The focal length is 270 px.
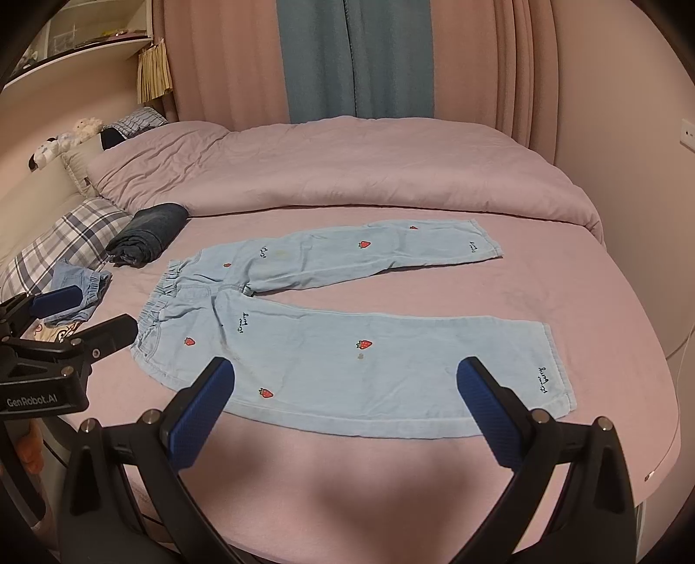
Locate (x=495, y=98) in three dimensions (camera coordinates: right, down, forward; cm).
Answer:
(67.5, -84.3, 84.7)

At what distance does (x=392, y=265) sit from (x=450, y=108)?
1044mm

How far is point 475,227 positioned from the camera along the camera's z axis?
18.28 inches

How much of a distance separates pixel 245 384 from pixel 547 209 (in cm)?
66.5

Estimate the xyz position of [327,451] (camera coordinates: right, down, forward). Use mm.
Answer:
(-18, 158, 217)

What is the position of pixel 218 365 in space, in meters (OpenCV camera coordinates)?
(-0.053, 0.034, 0.098)

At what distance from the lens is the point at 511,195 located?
1.568 feet

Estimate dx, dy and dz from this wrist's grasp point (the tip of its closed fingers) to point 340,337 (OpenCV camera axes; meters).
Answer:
(-0.008, 0.027, 0.184)

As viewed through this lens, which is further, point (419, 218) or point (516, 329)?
point (419, 218)

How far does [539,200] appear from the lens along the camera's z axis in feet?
1.52

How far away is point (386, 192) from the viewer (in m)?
0.54

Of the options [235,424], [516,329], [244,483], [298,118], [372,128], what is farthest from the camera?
[298,118]

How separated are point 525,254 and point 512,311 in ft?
0.51

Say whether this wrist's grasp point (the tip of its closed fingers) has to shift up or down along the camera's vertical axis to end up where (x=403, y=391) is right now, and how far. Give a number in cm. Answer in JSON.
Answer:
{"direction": "down", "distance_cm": 7.2}

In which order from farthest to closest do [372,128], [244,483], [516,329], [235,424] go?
[372,128] > [516,329] > [235,424] > [244,483]

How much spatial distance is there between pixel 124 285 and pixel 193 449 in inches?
24.16

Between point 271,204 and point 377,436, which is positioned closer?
point 377,436

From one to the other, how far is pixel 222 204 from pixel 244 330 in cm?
43.9

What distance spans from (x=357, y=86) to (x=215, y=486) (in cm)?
132.9

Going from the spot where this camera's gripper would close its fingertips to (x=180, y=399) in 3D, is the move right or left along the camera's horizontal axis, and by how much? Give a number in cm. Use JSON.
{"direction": "left", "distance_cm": 6.0}

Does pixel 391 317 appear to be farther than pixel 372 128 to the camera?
No

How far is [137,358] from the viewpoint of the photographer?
30.5cm

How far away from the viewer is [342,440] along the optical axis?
22.5cm

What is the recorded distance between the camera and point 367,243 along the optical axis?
1.387 feet

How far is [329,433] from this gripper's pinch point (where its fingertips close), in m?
0.15

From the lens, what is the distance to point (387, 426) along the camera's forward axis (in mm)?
228

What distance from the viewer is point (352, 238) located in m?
0.43
